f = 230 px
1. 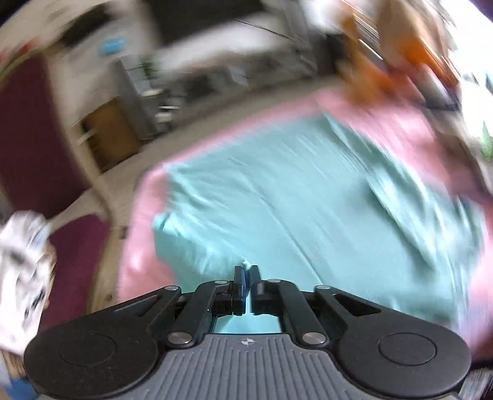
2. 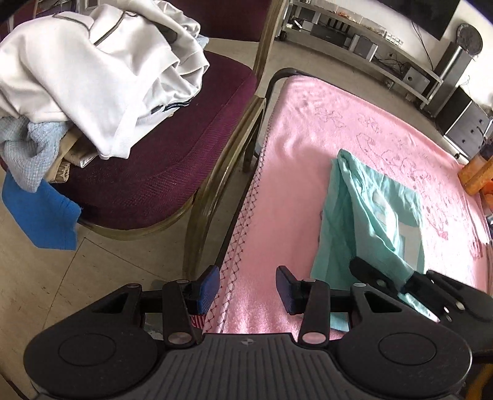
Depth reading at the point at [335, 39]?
62.4 inches
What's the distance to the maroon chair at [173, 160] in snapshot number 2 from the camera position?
8.1 inches
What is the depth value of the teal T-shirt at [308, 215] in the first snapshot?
11.7 inches
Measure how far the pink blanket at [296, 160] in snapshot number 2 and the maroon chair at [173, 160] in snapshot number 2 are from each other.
7.0 inches
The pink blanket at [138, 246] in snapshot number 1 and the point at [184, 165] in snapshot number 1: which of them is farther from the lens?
the point at [184, 165] in snapshot number 1
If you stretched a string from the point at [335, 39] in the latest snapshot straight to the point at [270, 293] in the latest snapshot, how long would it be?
94.0 inches
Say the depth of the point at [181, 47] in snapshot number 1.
67.9 inches
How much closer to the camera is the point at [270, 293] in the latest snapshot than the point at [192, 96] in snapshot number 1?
72.7 inches
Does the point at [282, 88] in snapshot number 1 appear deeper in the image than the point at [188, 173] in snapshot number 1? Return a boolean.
true
